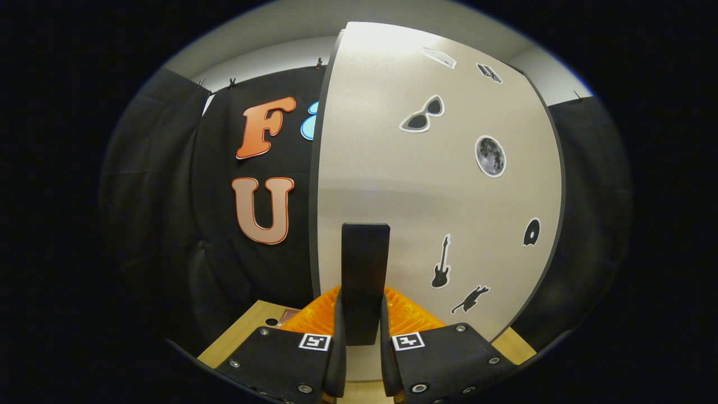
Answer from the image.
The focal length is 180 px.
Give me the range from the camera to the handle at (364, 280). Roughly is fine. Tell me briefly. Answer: Approximately 0.12 m.
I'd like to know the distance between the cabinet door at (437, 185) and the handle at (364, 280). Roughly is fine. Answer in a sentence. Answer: I get 0.11 m.
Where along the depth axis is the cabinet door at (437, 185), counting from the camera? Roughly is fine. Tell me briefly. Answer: Around 0.15 m.
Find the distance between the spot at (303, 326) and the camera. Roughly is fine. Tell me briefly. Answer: Depth: 0.08 m.
